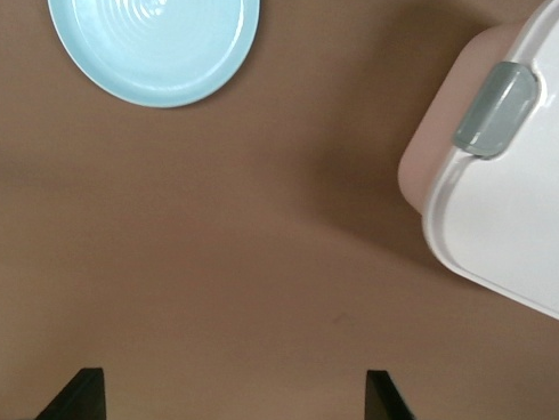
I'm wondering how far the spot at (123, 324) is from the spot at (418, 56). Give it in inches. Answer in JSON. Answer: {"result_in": 17}
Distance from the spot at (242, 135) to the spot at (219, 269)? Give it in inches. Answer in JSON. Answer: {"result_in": 6}
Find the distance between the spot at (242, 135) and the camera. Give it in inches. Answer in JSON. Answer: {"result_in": 18}
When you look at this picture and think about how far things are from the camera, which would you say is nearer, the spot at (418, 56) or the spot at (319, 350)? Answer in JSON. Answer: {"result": "spot at (418, 56)"}
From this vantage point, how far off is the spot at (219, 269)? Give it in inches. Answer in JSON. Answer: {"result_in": 20}
